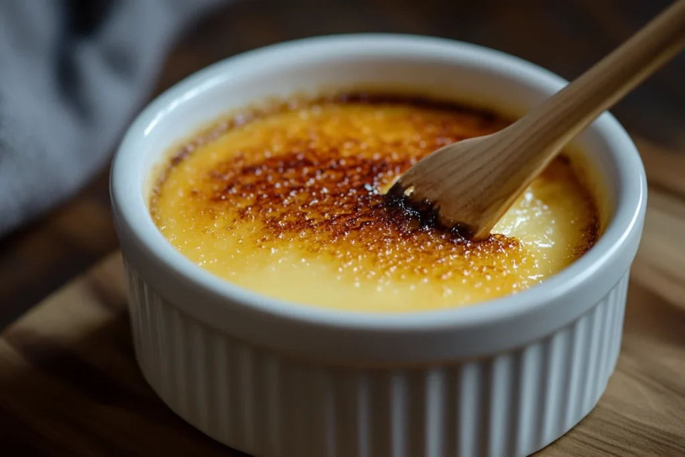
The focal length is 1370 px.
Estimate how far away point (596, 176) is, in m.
0.246
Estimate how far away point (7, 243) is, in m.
0.290
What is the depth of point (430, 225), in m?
0.236
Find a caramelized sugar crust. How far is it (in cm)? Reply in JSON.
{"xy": [346, 200], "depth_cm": 24.6}
